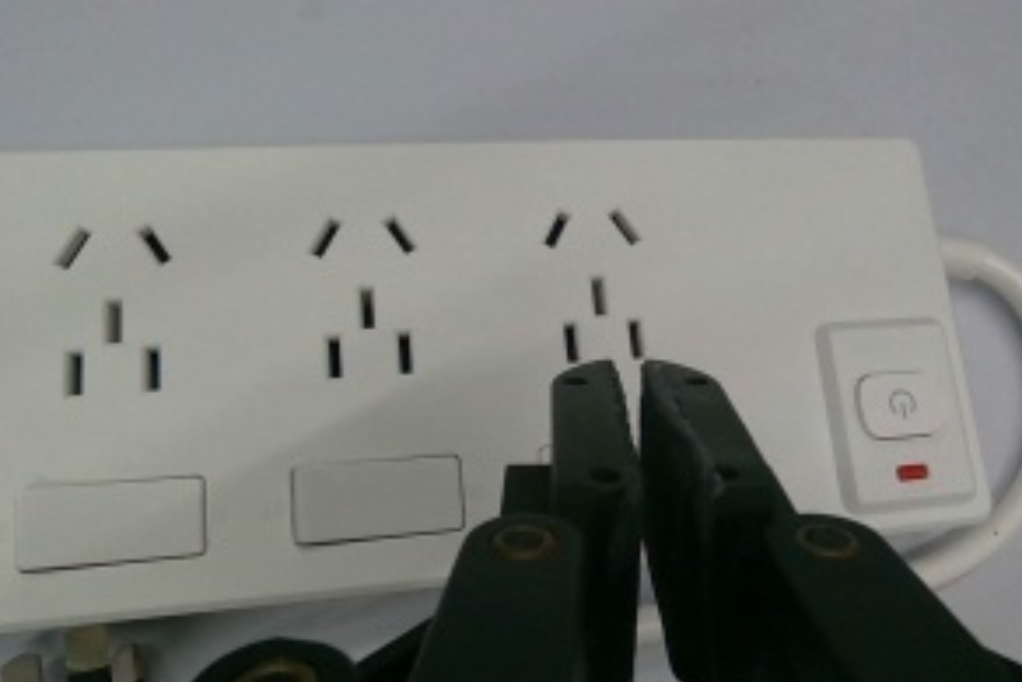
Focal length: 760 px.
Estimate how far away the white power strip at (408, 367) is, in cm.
14.3
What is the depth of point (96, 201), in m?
0.14
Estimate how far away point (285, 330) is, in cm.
13.6
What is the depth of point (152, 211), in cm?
13.7
